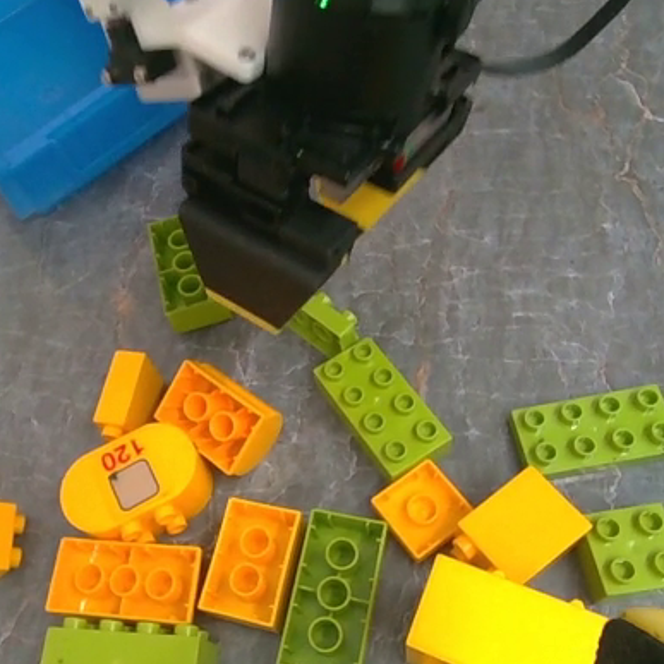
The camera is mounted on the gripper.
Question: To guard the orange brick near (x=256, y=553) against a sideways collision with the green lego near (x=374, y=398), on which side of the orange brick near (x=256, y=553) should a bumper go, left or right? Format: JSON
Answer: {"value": "right"}

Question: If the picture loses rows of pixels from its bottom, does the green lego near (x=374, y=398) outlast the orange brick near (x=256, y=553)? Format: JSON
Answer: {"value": "yes"}

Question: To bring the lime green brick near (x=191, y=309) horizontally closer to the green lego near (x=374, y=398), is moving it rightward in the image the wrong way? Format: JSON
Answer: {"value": "no"}

